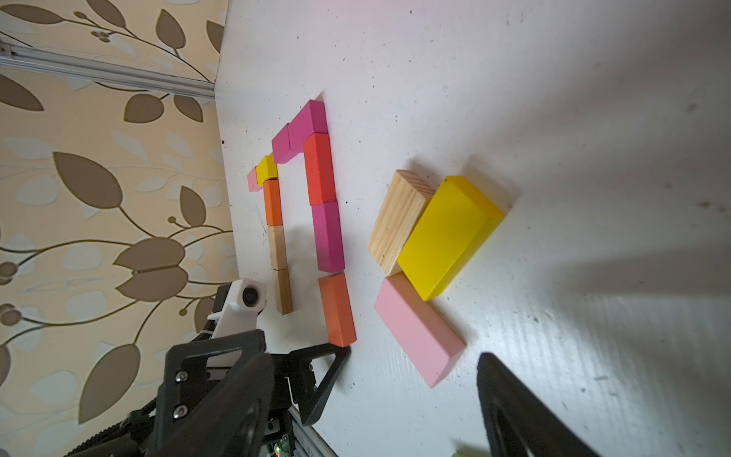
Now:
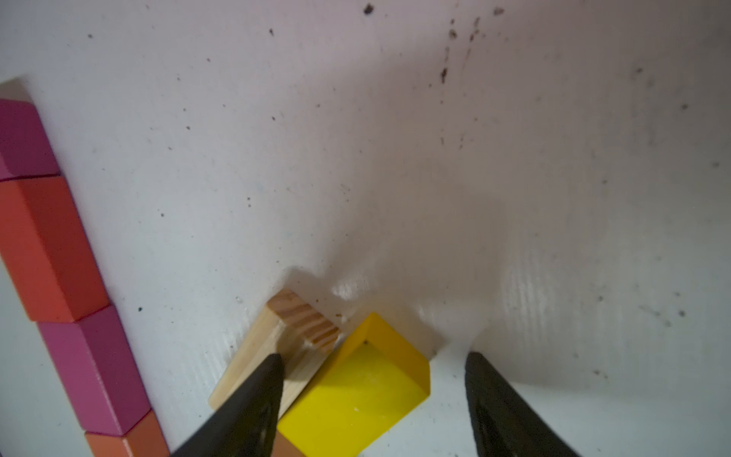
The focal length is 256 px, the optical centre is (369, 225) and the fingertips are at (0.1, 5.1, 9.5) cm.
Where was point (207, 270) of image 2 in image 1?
[375, 169]
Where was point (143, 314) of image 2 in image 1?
[347, 205]
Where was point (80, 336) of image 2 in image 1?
[323, 211]
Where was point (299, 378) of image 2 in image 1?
[409, 221]
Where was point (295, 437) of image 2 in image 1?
[405, 267]
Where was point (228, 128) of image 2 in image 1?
[389, 77]
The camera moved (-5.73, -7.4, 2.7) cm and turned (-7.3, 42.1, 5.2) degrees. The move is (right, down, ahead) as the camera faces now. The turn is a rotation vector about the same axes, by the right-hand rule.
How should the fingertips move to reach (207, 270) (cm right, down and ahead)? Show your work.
In image 1: (375, 169)
Lens distortion: small
With the camera's turn undone = (375, 169) rotated by (7.3, -42.1, -5.2) degrees = (132, 117)
Shift in y = 117 - 270 = -153 px
Pixels from centre = 117 - 225 = -108 px
Depth = (focal length * move down - pixels from centre * move ahead) / shift = (256 * (-7.4) - (-108) * 2.7) / (-153) = (-1894.4 - (-291.6)) / (-153) = -1602.8 / (-153) = 10.5 cm
Right of the camera ≈ -6.6 cm
Down from the camera ≈ 1.7 cm
Offset = (right, down, depth) - fingertips = (-6.6, 1.7, 10.5) - (0.1, 5.1, 9.5) = (-6.7, -3.4, 1.0) cm
Is that point where the fingertips would close? no
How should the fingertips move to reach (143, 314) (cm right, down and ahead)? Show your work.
In image 1: (347, 205)
Lens distortion: small
With the camera's turn undone = (347, 205) rotated by (7.3, -42.1, -5.2) degrees = (85, 167)
Shift in y = 167 - 314 = -147 px
Pixels from centre = 167 - 225 = -58 px
Depth = (focal length * move down - pixels from centre * move ahead) / shift = (256 * (-7.4) - (-58) * 2.7) / (-147) = (-1894.4 - (-156.6)) / (-147) = -1737.8 / (-147) = 11.8 cm
Right of the camera ≈ -10.4 cm
Down from the camera ≈ 3.9 cm
Offset = (right, down, depth) - fingertips = (-10.4, 3.9, 11.8) - (0.1, 5.1, 9.5) = (-10.5, -1.2, 2.3) cm
Is that point where the fingertips would close? no
